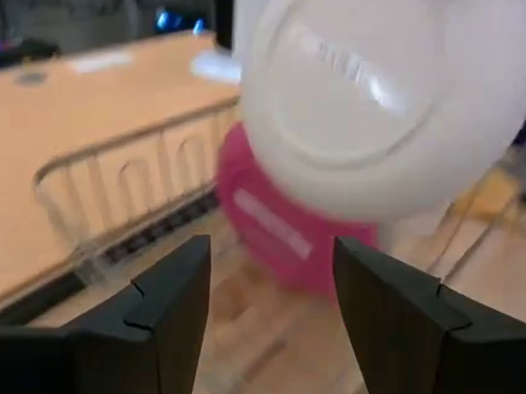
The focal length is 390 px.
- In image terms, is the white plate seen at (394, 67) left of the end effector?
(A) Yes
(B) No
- (B)
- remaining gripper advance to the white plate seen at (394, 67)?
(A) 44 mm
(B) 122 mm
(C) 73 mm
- (B)
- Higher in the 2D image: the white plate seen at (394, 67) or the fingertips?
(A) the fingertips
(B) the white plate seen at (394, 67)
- (B)
